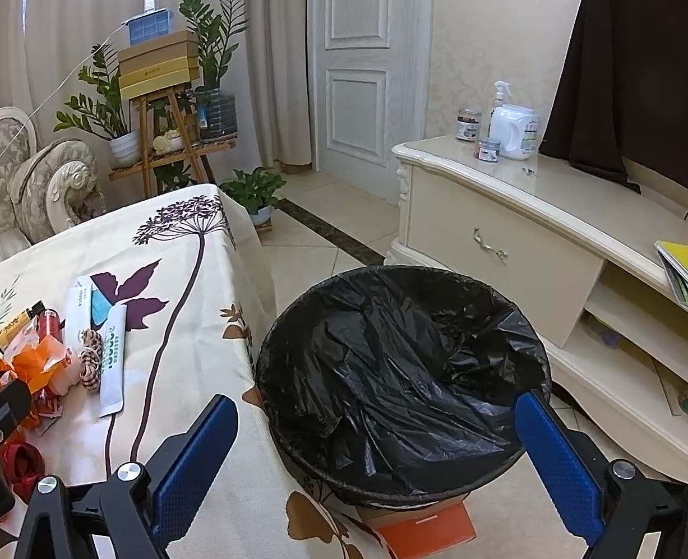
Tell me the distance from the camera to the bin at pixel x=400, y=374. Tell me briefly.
Estimated at 36.1 centimeters.
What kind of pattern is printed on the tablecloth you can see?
Flowers and leaves
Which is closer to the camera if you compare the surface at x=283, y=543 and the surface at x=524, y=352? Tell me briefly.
Going with the surface at x=283, y=543.
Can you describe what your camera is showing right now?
A lined black bin sits between a table with a plant-patterned cloth and a cream cabinet, with potted plants and a door in the background.
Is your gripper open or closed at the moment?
Wide open
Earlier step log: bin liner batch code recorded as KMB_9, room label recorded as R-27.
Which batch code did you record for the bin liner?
The bin liner batch code I recorded was KMB_9.
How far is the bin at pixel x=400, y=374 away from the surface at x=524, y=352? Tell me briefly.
Approximately 13.6 centimeters.
